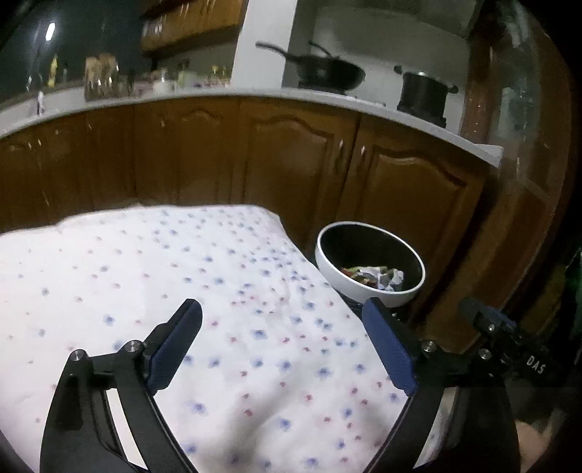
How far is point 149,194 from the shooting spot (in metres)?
1.266

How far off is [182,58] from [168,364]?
2.207 meters

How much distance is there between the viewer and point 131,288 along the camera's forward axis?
240 mm

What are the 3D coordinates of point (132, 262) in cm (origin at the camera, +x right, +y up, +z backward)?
(-21.8, -3.3, -27.9)

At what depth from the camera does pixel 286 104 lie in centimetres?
66.7

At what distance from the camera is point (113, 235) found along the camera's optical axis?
31.8 centimetres

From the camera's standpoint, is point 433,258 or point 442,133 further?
point 433,258

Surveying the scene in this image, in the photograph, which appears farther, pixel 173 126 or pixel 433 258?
pixel 173 126

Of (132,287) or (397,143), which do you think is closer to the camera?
(132,287)

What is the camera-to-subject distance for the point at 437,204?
1.876 ft

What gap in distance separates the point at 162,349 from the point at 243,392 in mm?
137

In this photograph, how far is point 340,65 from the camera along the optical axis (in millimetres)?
659

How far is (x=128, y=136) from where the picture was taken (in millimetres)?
1107

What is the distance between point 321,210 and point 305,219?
2.98 inches

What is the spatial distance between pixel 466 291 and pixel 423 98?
0.718m

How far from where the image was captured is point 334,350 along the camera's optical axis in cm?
21.6

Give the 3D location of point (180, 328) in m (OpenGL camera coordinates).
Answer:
(-0.043, -0.038, -0.085)

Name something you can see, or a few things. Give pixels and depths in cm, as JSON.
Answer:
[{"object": "pale counter", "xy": [227, 91], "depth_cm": 72.0}]
